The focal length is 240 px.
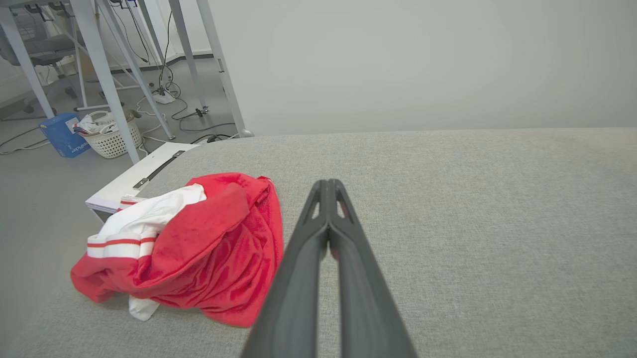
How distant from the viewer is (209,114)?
151.7 cm

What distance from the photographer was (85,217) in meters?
0.880

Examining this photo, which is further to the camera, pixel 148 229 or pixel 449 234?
pixel 449 234

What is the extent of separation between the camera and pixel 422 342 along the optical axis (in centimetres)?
18.5

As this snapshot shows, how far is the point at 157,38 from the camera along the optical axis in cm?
217.4

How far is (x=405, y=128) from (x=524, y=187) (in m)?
0.405

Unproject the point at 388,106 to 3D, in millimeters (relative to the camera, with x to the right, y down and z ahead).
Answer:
(188, -171, 644)

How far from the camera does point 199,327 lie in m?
0.209

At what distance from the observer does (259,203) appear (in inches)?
12.08

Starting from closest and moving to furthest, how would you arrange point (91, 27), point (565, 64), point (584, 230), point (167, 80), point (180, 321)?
point (180, 321), point (584, 230), point (565, 64), point (91, 27), point (167, 80)

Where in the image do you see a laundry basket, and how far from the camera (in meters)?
(107, 136), 1.120 meters

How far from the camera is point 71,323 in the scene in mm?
221

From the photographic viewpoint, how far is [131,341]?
0.671 feet

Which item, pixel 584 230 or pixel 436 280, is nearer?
pixel 436 280

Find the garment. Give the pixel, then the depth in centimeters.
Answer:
(199, 248), 17.9 centimeters

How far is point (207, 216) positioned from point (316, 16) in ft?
1.711

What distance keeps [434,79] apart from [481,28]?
134 millimetres

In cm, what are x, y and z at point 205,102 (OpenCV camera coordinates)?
(-72.1, -43.8, 154.4)

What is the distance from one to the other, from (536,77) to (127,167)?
1524 mm
